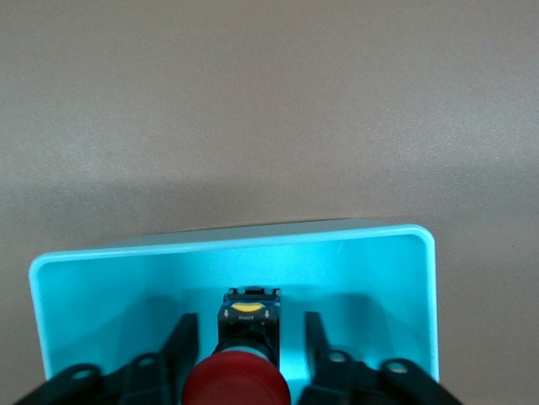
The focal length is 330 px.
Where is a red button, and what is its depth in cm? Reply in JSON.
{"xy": [234, 377], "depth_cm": 10.8}
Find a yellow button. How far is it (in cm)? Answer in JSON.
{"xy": [244, 307], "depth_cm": 14.9}
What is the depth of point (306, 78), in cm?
17.6
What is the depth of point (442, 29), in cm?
17.1
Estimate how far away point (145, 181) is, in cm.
18.4
